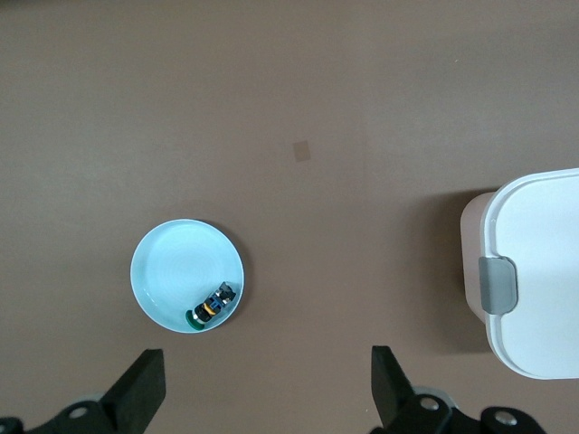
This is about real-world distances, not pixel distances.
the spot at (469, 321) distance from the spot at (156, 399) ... 533 millimetres
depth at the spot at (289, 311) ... 567 millimetres
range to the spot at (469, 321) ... 547 millimetres
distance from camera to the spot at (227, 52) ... 539 millimetres
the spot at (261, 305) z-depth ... 570 millimetres
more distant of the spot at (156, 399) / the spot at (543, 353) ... The spot at (543, 353)
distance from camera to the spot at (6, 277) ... 600 millimetres
